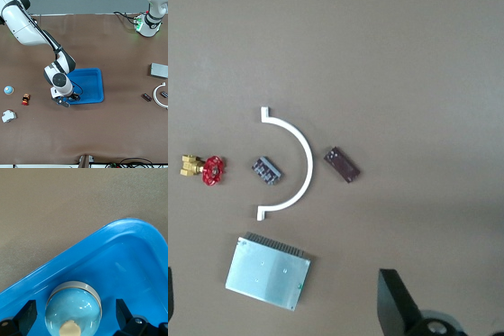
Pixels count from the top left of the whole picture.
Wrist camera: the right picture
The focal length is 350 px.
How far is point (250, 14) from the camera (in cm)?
60.2
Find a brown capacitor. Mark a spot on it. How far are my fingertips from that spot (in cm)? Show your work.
Where the fingertips would meet: pixel (275, 287), depth ≈ 16.4 cm
Brown capacitor: pixel (341, 165), depth ≈ 59.3 cm
Forward = object depth - fingertip depth = 59.3 - 16.4 = 42.9 cm
Right of the fingertips ≈ 8.5 cm
Down from the fingertips ≈ -4.7 cm
Total distance = √(forward² + right² + down²) = √(42.9² + 8.5² + (-4.7)²) = 44.0 cm
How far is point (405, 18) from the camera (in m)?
0.578
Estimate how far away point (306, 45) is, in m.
0.599
